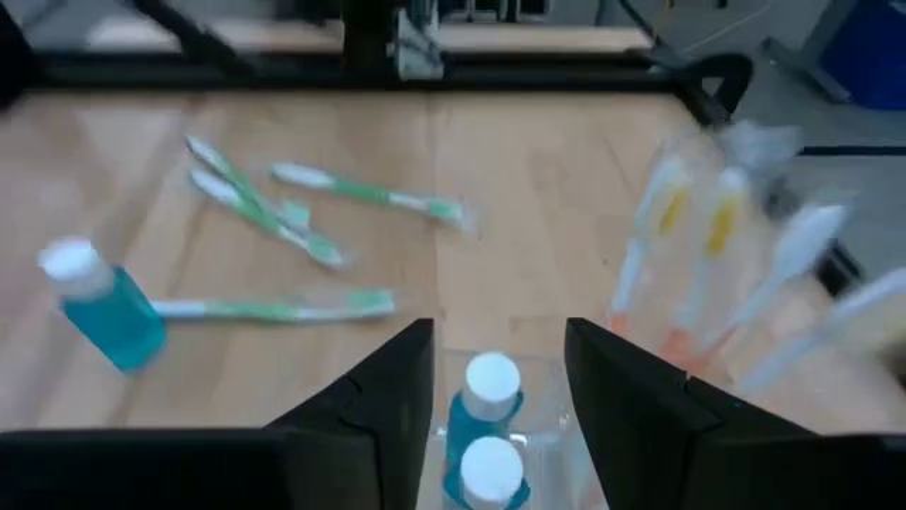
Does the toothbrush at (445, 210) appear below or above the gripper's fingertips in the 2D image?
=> The toothbrush at (445, 210) appears above the gripper's fingertips in the 2D image.
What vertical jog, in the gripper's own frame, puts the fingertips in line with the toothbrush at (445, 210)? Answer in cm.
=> Shift 4.2 centimeters down.
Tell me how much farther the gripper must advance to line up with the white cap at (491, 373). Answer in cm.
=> 6.6 centimeters ahead.
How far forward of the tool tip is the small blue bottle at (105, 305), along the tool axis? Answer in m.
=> Around 0.121 meters forward.
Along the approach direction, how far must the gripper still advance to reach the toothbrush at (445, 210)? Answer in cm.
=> Close to 27.5 centimeters.
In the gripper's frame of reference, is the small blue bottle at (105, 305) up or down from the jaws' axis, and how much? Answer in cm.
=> The gripper should go 5.3 centimeters down.
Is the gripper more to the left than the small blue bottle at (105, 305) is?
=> No
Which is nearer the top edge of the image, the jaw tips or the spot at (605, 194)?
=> The spot at (605, 194) is nearer the top of the image than the jaw tips.
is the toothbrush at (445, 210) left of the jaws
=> Yes
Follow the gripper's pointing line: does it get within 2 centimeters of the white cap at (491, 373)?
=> No
